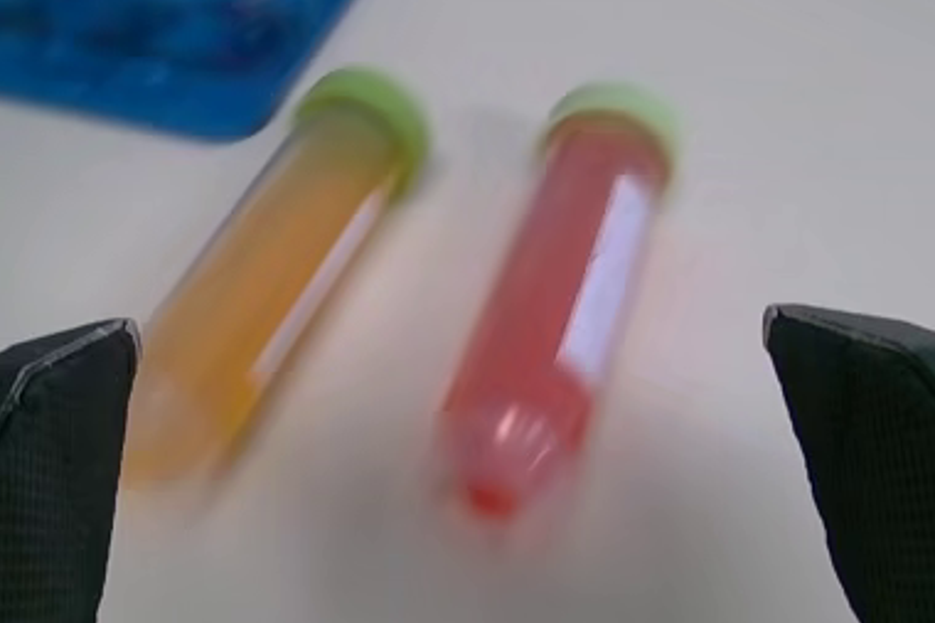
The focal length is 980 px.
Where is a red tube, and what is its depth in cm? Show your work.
Pixel: (559, 296)
Opposite edges: (496, 285), (621, 330)
Size in pixels = √((621 - 496)² + (330 - 285)²) = 133 px
Real size ≈ 2.7 cm
Depth = focal length × real size / size in pixels = 980 × 2.7 / 133 = 19.9 cm
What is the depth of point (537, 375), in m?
0.180
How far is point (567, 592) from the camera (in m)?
0.170
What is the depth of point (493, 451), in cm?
17.4
